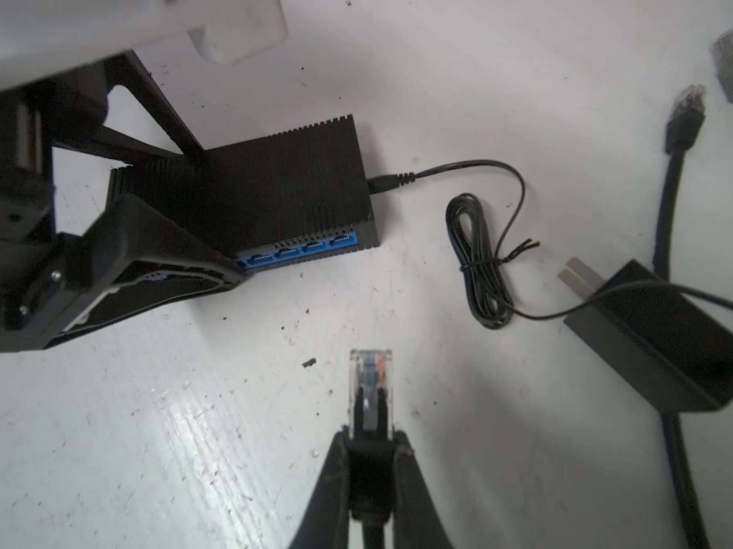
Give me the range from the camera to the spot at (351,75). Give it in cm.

22.0

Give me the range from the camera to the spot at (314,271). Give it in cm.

17.1

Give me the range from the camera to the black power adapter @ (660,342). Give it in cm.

11.0

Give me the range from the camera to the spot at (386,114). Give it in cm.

20.5

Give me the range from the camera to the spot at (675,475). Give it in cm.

12.4

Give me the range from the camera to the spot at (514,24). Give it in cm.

22.3

